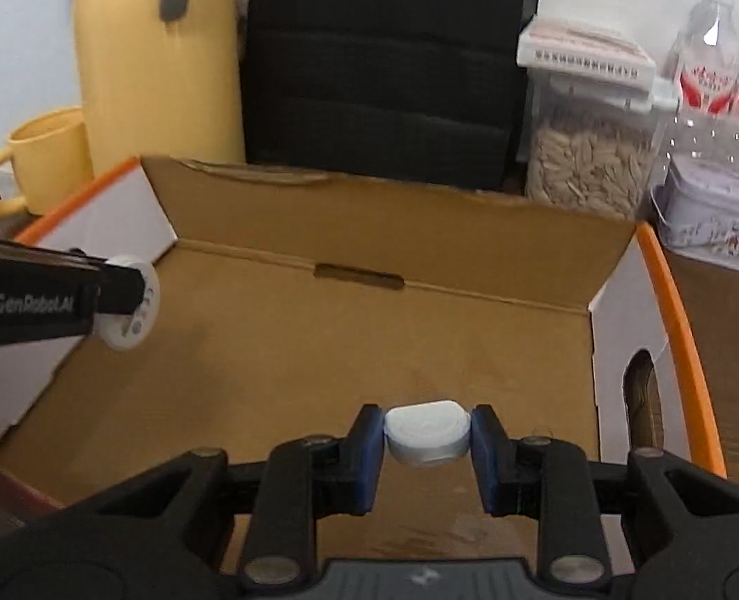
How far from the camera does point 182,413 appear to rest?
0.803ft

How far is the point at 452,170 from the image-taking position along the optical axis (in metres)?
0.428

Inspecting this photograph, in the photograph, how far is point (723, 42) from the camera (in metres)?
0.339

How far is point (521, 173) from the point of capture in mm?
437

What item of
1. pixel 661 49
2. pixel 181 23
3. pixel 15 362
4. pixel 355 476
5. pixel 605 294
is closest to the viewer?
pixel 355 476

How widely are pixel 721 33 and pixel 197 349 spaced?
0.486 meters

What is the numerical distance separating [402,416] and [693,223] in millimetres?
337

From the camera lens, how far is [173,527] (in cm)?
6.6

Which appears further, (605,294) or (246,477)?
(605,294)

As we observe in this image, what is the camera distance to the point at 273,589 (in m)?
0.055

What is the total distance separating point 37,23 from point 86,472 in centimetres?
83.4

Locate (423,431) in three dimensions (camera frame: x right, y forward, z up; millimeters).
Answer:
(14, 134, -35)

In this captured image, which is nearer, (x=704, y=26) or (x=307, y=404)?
(x=307, y=404)

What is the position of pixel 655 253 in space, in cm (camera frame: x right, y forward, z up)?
(14.1, 22.9, 2.3)

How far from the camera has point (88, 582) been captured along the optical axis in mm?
50

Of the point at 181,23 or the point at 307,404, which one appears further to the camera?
the point at 181,23

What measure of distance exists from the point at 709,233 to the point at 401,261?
0.252m

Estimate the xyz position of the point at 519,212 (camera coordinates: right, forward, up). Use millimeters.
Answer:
(82, 274, 48)

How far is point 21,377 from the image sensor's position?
231 mm

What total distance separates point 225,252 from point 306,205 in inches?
2.98

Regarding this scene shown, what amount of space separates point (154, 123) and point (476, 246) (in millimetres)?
257

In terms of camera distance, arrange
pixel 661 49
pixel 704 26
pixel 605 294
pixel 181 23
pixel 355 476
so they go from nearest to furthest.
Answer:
pixel 355 476 < pixel 605 294 < pixel 181 23 < pixel 704 26 < pixel 661 49

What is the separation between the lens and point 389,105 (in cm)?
42.3
